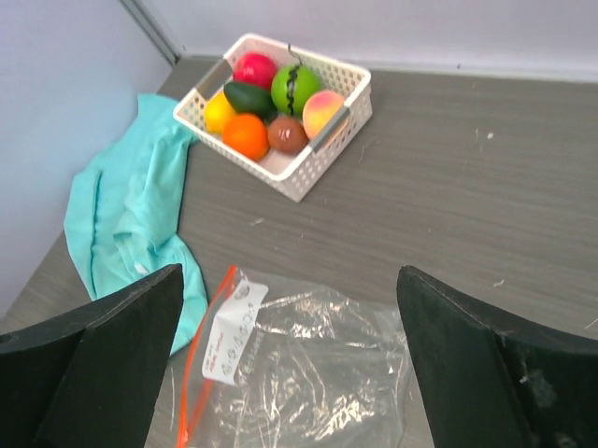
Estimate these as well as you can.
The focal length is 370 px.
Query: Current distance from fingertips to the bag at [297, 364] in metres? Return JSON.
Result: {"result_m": 0.347}
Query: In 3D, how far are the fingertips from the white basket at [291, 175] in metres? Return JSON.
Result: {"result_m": 0.361}
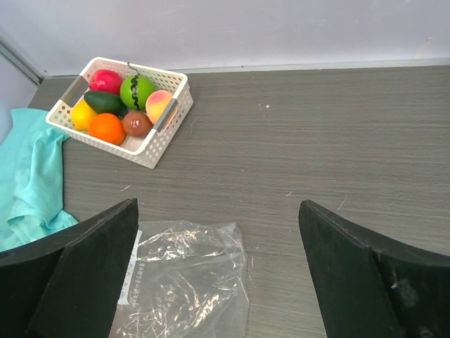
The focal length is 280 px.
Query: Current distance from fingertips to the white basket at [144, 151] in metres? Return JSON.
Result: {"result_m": 0.419}
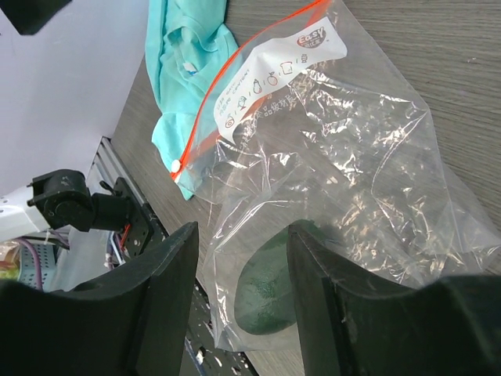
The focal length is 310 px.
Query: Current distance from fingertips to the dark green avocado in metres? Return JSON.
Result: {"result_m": 0.100}
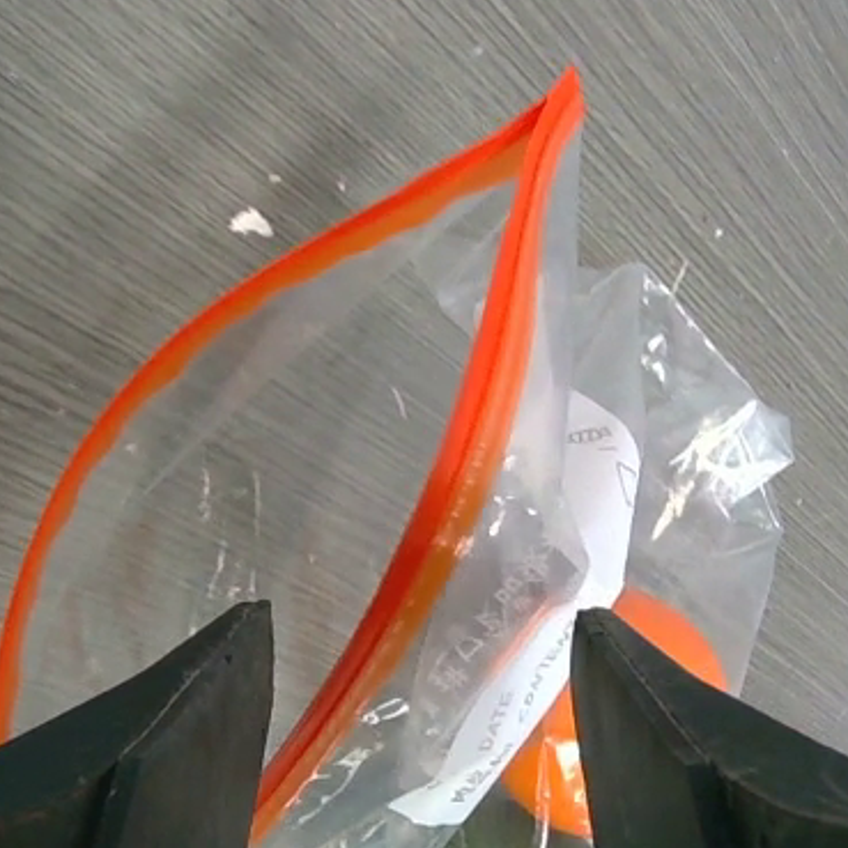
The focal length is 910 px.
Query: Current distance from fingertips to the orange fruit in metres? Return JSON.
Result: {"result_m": 0.154}
